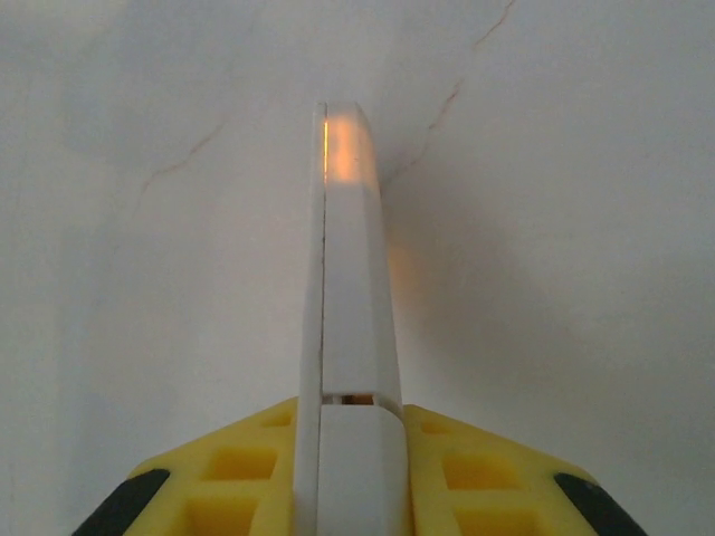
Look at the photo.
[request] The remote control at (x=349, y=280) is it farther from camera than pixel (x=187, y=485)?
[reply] Yes
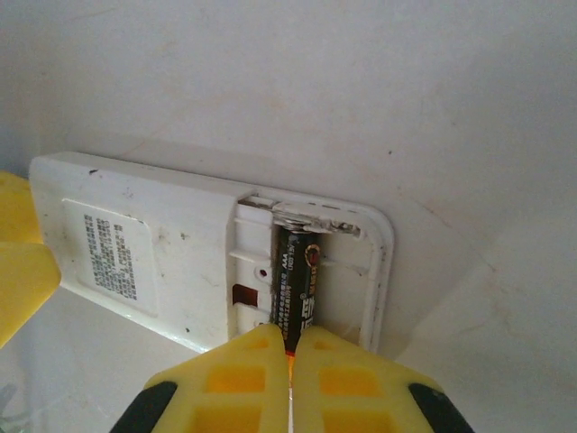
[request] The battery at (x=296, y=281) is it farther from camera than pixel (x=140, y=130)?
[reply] No
